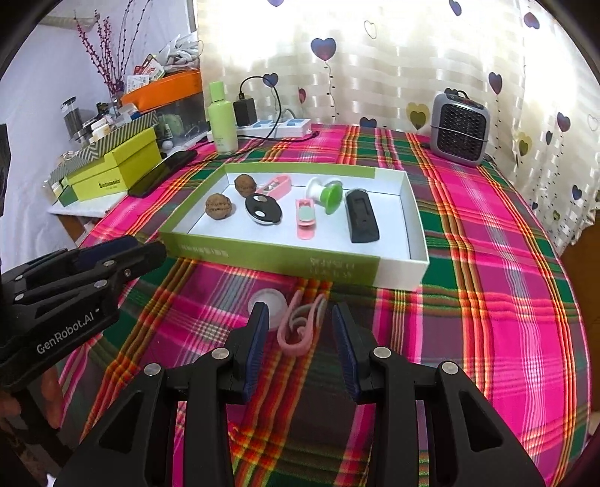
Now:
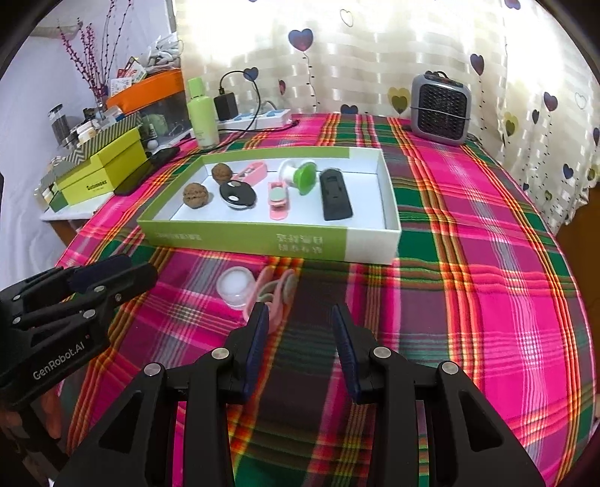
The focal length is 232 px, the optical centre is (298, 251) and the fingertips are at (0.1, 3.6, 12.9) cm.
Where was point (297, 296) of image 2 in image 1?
[325, 319]
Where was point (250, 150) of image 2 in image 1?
[273, 161]
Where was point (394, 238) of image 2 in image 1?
[422, 269]
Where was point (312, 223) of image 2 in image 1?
[344, 249]
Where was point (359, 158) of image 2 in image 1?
[384, 179]
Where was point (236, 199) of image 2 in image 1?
[262, 215]
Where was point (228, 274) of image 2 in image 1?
[259, 296]
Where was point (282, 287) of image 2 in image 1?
[315, 313]
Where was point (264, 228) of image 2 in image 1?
[293, 248]
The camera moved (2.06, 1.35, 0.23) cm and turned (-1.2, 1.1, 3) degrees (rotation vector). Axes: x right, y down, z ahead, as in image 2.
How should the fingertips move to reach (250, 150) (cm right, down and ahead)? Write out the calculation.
In image 1: (273, 161)
Lens distortion: too large to triangulate
Estimated depth ≈ 27.0 cm
Right of the camera ≈ -6.0 cm
Down from the camera ≈ -12.8 cm
Offset = (right, down, depth) − fingertips = (-6.0, -12.8, 27.0) − (0.1, 3.6, 12.9) = (-6.1, -16.4, 14.1) cm
Between the fingers? no
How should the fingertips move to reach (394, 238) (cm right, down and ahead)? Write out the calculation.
In image 1: (422, 269)
Lens distortion: too large to triangulate
Estimated depth ≈ 14.8 cm
Right of the camera ≈ 6.6 cm
Down from the camera ≈ -0.9 cm
Offset = (right, down, depth) − fingertips = (6.6, -0.9, 14.8) − (0.1, 3.6, 12.9) = (6.5, -4.5, 1.9) cm
Between the fingers? no
